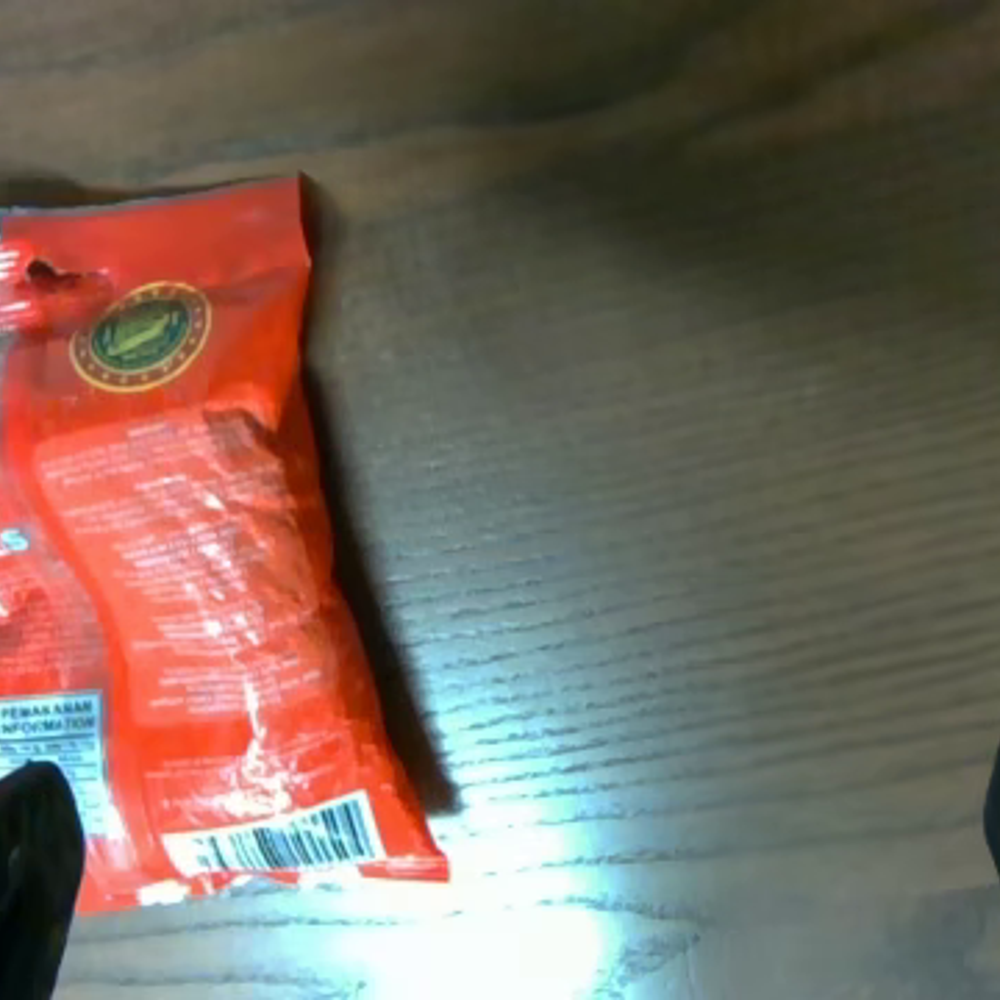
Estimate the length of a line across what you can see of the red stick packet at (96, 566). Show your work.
Actual span ≈ 15.0 cm
Endpoints: (20, 213), (167, 897)
Span in pixels = √((167 − 20)² + (897 − 213)²) = 700 px
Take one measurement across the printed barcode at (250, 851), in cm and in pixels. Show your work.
Actual span ≈ 4.2 cm
Endpoints: (179, 867), (374, 824)
Span in pixels = √((374 − 179)² + (867 − 824)²) = 200 px
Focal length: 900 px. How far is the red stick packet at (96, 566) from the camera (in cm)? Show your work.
Distance from the camera = focal length × actual span ÷ span in pixels = 900 × 15.0 ÷ 700 = 19.3 cm
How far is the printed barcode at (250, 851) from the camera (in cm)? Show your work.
Distance from the camera = focal length × actual span ÷ span in pixels = 900 × 4.2 ÷ 200 = 18.9 cm
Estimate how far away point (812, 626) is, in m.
0.209
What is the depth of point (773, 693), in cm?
21.2
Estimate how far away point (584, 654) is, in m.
0.213
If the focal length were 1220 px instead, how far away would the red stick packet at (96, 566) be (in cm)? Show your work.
Distance from the camera = focal length × actual span ÷ span in pixels = 1220 × 15.0 ÷ 700 = 26.1 cm
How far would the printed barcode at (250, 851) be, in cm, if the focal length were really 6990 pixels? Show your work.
Distance from the camera = focal length × actual span ÷ span in pixels = 6990 × 4.2 ÷ 200 = 146.8 cm
